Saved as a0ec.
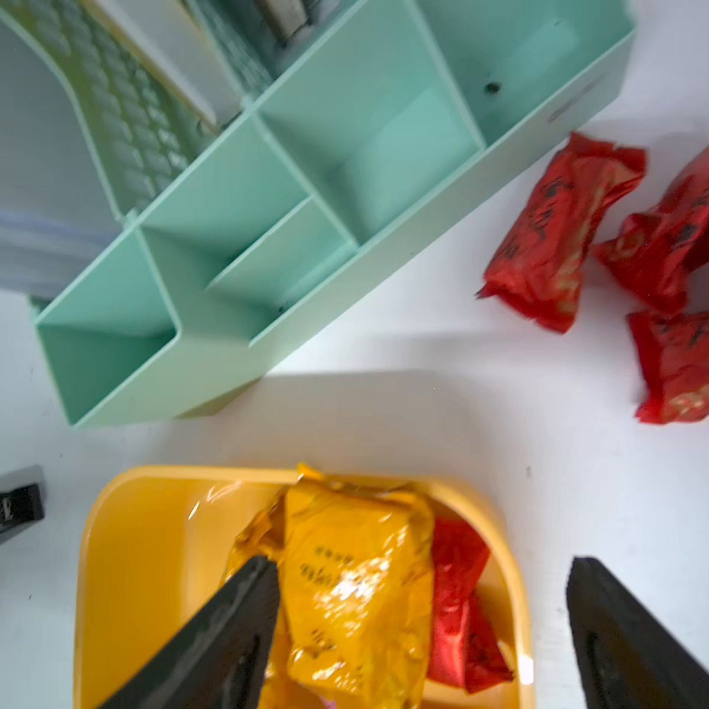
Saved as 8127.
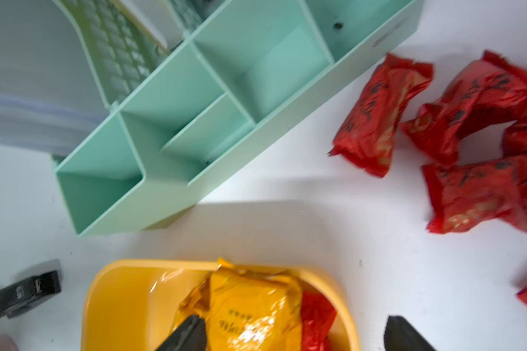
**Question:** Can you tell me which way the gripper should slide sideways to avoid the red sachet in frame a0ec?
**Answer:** Left.

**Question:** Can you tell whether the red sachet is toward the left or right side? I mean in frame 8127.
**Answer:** Right.

